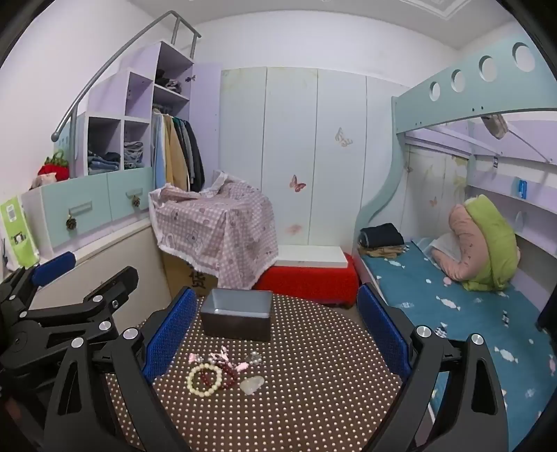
Input: Could you estimate how far the spot at pixel (262, 269) is from the camera? Use a full sentence.
Output: From where the picture was taken, the spot at pixel (262, 269) is about 1.41 m away.
Input: Does the spot at pixel (138, 369) or the spot at pixel (277, 97) sit farther from the camera? Use a full sentence.
Output: When the spot at pixel (138, 369) and the spot at pixel (277, 97) are compared by camera distance, the farther is the spot at pixel (277, 97).
Input: In this image, which is closer: the spot at pixel (178, 135) or the spot at pixel (231, 155)? Use a full sentence.
Output: Of the spot at pixel (178, 135) and the spot at pixel (231, 155), the camera is closer to the spot at pixel (178, 135).
Input: How far away from the viewer does the spot at pixel (169, 67) sit? Use a full sentence.
Output: As far as I can tell, the spot at pixel (169, 67) is 1.23 m from the camera.
Input: Between the spot at pixel (138, 369) and the spot at pixel (146, 298), what's the distance? Use a full sentence.
Output: The real-world distance between the spot at pixel (138, 369) and the spot at pixel (146, 298) is approximately 1.16 m.
